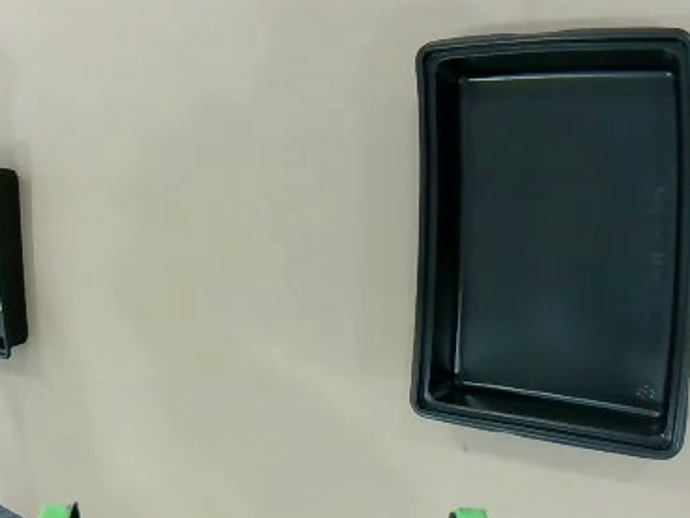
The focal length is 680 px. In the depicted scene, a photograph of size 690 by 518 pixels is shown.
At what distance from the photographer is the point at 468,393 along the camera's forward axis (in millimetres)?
343

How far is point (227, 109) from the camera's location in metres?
0.44

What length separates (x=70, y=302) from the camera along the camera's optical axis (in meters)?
0.54

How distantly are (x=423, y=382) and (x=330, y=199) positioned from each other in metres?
0.13

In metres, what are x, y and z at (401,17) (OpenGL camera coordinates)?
(0.035, 0.138, -0.368)

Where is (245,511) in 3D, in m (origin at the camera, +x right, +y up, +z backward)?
(-0.068, -0.179, -0.446)

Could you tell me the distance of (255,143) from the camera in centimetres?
42.6

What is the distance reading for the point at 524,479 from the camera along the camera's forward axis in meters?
0.34

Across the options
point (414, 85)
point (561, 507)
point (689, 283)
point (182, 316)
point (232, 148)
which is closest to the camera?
point (689, 283)

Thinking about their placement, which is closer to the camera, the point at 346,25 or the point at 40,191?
the point at 346,25

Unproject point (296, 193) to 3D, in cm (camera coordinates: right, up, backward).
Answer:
(-2.9, 4.1, -41.2)

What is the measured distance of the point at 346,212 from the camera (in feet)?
1.29

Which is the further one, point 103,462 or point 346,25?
point 103,462

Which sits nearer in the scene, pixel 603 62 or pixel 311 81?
pixel 603 62

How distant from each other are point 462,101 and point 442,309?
11.1cm

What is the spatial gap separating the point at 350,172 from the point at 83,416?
0.33m

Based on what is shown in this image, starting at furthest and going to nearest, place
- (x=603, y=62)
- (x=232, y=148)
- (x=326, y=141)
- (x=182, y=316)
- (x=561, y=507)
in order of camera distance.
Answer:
(x=182, y=316) → (x=232, y=148) → (x=326, y=141) → (x=561, y=507) → (x=603, y=62)

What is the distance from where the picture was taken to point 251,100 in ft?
1.40

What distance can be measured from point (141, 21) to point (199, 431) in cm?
31.5

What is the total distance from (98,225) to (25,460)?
28.1cm

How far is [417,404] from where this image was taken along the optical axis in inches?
13.37

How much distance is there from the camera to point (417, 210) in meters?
0.37

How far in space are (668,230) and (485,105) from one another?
0.373 ft
